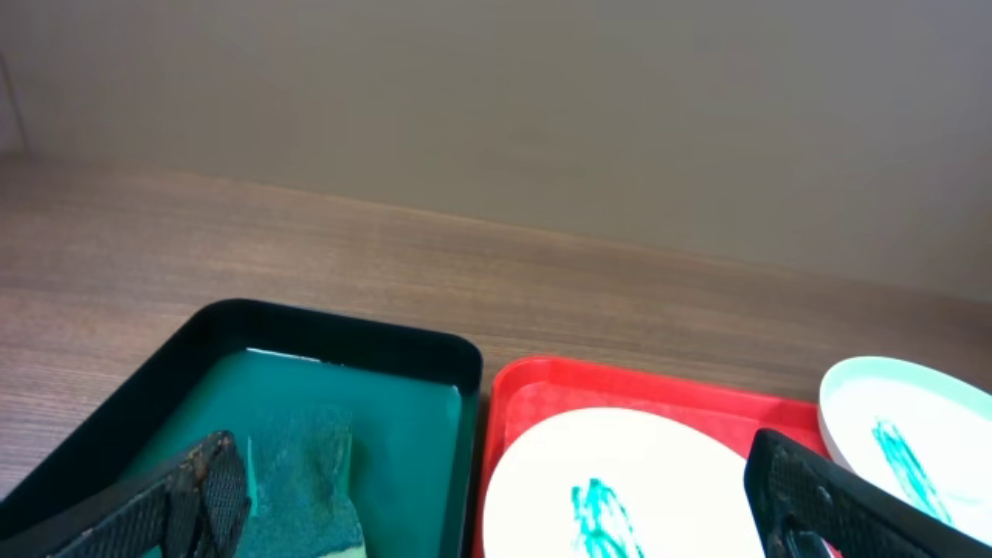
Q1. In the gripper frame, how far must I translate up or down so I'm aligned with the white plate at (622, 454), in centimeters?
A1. 16.7 down

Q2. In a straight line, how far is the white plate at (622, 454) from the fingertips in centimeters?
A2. 24.9

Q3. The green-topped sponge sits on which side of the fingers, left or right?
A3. left

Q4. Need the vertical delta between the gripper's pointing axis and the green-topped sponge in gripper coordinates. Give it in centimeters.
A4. 12.4 down

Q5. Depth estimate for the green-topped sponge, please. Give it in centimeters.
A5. 22.3

